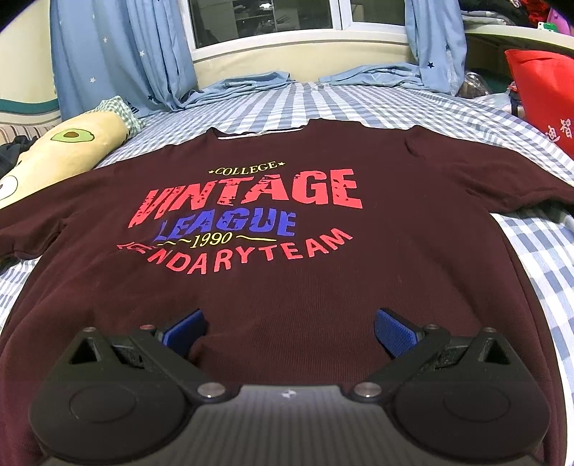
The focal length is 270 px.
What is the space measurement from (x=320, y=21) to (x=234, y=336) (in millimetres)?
1580

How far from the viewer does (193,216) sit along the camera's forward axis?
0.899 feet

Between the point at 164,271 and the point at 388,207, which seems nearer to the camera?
the point at 164,271

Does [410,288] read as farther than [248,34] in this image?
No

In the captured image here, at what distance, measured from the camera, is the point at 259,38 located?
1046 mm

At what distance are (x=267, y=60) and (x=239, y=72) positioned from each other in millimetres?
159

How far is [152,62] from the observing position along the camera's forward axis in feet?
3.053

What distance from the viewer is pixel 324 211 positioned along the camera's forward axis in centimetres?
24.1

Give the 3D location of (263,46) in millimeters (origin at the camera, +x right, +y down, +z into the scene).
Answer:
(-133, -1039, 1070)

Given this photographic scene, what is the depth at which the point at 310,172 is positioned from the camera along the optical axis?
312 millimetres

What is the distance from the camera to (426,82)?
857mm

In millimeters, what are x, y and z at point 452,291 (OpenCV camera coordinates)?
(105, 28, 148)

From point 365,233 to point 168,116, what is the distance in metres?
1.175

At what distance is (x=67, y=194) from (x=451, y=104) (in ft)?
3.166

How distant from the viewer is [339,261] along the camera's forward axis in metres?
0.185

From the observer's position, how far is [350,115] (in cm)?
53.8

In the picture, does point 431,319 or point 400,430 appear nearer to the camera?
point 400,430

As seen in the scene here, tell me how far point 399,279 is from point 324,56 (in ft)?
4.539

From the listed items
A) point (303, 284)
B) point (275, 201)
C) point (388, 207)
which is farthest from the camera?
point (275, 201)

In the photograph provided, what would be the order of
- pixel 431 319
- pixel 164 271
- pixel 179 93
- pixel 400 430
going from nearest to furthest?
pixel 400 430 < pixel 431 319 < pixel 164 271 < pixel 179 93

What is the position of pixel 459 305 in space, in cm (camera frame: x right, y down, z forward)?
(10.5, 3.6, 13.9)

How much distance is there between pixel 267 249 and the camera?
0.206 meters

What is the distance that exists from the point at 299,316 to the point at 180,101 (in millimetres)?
1340
